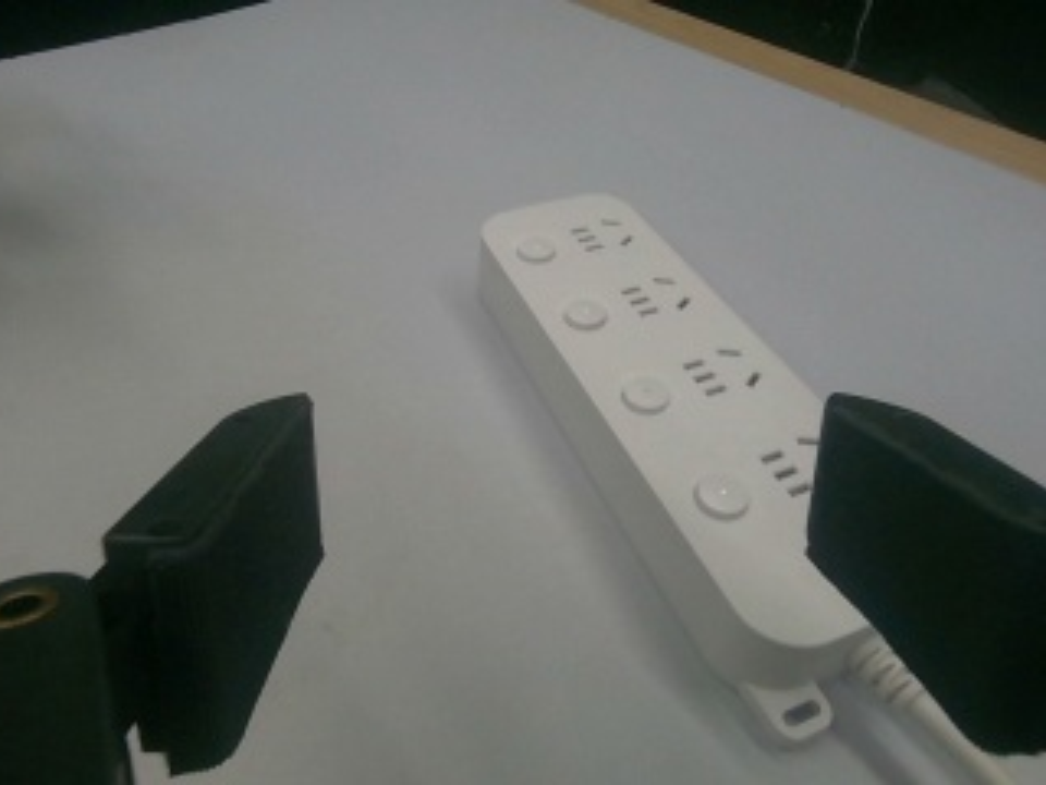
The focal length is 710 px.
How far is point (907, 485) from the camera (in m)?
0.079
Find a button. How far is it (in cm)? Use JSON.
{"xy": [720, 495], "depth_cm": 19.5}
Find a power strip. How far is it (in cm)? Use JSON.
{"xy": [688, 413], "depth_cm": 21.8}
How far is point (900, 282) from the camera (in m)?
0.315
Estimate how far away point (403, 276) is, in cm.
31.8
